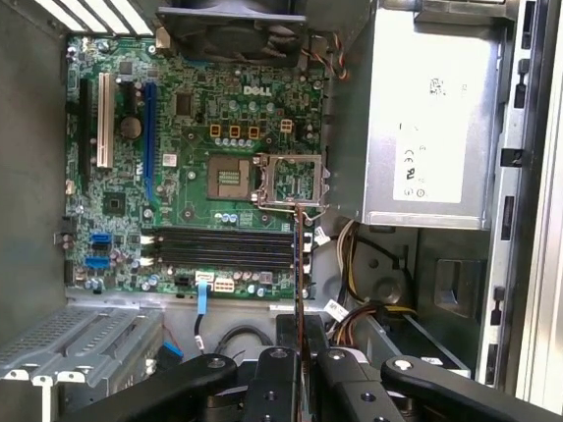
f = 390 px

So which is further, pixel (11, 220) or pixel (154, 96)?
pixel (154, 96)
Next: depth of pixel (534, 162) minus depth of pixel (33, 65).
-3.4 in
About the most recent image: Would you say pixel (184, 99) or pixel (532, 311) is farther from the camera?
pixel (184, 99)
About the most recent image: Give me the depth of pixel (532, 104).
9.1 in
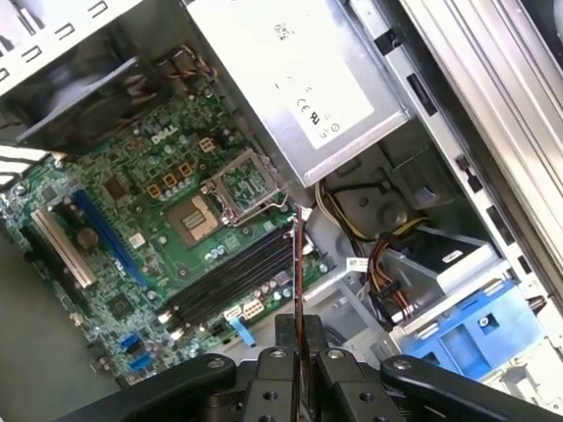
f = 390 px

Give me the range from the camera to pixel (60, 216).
14.4 in
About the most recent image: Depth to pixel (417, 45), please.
8.8 in
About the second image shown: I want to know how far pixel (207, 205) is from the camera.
14.8 in
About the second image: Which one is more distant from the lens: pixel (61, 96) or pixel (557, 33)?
pixel (557, 33)
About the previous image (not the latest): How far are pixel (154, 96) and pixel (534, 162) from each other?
12.2 in
